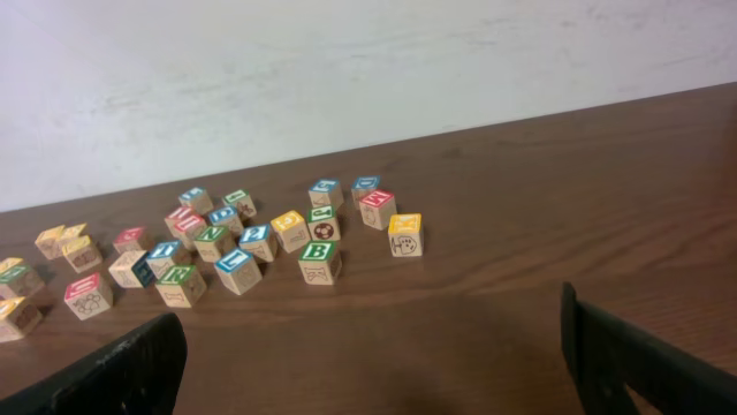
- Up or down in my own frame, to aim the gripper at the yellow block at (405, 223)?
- Down.
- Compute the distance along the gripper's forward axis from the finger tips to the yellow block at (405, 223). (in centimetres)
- 25.6 centimetres.
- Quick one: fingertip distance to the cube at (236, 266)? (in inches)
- 11.5 inches.
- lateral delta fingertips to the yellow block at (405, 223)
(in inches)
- Right: 1.5 inches.
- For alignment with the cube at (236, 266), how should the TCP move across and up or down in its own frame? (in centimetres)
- Left: 12.5 centimetres and down: 13.2 centimetres.
